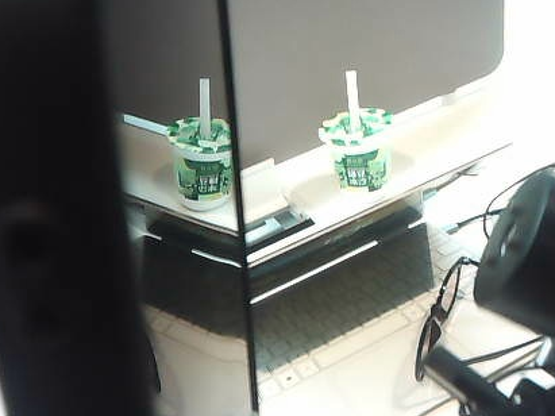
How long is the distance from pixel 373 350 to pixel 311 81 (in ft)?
1.257

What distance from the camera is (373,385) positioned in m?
0.522

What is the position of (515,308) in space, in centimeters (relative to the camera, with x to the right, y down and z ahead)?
(8.4, 3.6, 21.9)

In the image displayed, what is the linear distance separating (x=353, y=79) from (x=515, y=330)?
0.332 m

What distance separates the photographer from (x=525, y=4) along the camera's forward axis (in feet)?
4.088

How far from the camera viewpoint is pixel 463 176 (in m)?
0.769

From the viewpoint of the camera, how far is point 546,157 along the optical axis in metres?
0.770

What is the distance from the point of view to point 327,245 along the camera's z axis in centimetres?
68.3

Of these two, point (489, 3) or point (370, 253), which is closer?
point (370, 253)

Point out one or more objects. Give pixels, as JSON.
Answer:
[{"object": "black phone", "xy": [50, 218]}]

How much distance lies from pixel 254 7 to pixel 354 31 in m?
0.148

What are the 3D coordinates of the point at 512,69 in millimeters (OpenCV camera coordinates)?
(384, -227, 1007)

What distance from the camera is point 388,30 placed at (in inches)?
32.24

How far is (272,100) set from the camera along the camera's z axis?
0.782 meters

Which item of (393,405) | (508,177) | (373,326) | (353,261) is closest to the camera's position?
(393,405)

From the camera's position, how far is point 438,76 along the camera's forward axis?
0.899 m

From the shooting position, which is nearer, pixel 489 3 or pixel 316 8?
pixel 316 8

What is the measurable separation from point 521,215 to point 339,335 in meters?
0.367
